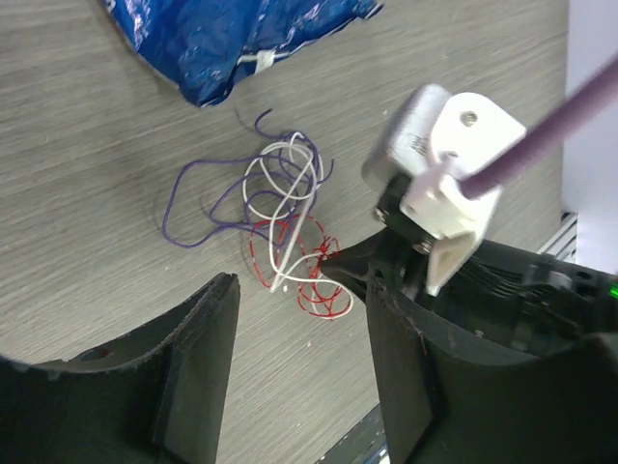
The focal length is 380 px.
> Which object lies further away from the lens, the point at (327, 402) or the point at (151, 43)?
the point at (327, 402)
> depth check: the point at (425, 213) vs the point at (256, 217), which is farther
the point at (256, 217)
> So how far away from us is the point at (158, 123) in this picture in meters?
around 0.220 m
